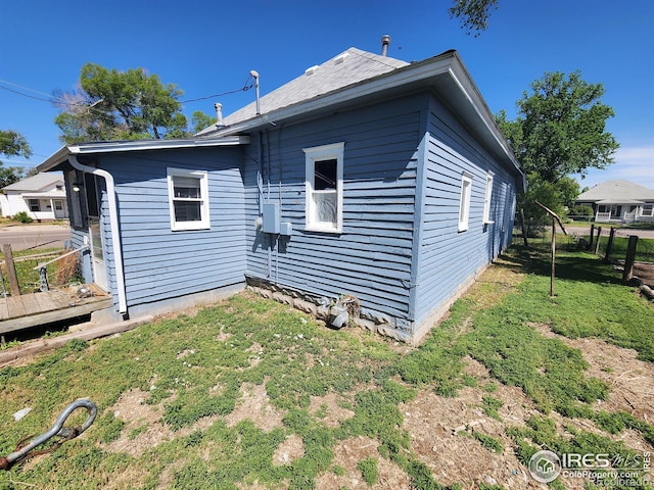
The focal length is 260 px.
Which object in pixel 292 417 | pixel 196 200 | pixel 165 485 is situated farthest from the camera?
pixel 196 200

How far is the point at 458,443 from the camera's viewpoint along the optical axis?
238 cm

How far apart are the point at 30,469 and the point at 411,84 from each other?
5.48 metres

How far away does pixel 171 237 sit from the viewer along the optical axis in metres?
5.29

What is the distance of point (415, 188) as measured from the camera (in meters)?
3.81

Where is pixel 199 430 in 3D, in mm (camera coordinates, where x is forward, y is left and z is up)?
(2533, 1216, -1773)

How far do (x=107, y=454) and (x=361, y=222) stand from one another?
13.0 ft

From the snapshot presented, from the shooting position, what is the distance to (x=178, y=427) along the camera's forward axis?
2.56m

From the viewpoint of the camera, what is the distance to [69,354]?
3855 mm

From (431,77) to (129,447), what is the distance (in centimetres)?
503

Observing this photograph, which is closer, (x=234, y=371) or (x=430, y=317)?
(x=234, y=371)

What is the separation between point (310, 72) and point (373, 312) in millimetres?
6949

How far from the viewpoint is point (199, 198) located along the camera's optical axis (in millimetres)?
5672

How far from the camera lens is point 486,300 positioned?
591 centimetres

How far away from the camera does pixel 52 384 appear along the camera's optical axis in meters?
3.18

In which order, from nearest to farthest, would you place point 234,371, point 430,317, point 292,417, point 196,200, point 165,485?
point 165,485, point 292,417, point 234,371, point 430,317, point 196,200

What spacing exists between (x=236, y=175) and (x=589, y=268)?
11.0 metres

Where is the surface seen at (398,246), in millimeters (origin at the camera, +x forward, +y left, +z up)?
(4070, -1091, -24)

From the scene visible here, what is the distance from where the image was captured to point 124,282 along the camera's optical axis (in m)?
4.75

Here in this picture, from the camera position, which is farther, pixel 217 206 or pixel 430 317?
pixel 217 206

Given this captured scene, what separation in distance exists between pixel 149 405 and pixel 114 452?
55 cm

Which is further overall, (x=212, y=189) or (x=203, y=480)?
(x=212, y=189)

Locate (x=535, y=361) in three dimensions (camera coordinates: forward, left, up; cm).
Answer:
(352, -278, -156)
